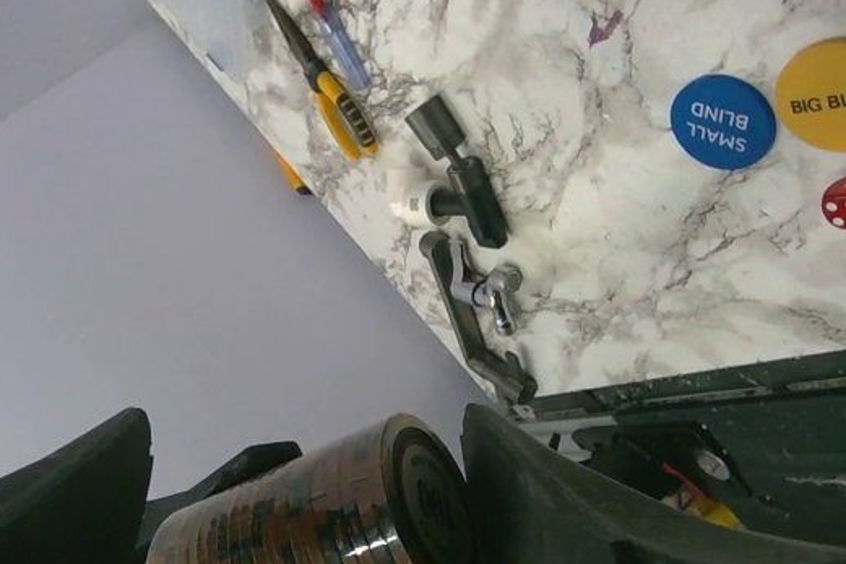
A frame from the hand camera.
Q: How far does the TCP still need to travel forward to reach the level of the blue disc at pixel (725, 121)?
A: Close to 18.4cm.
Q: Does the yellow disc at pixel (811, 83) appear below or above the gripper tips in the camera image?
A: The yellow disc at pixel (811, 83) appears above the gripper tips in the camera image.
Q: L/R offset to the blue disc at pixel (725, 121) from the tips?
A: Maybe 19.0cm to the right.
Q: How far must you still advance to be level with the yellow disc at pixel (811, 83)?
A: 15.9cm from the fingertips.
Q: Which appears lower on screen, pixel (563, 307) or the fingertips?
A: The fingertips are lower in the photo.
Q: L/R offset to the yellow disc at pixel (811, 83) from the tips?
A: 20.0cm to the right to line up with the yellow disc at pixel (811, 83).
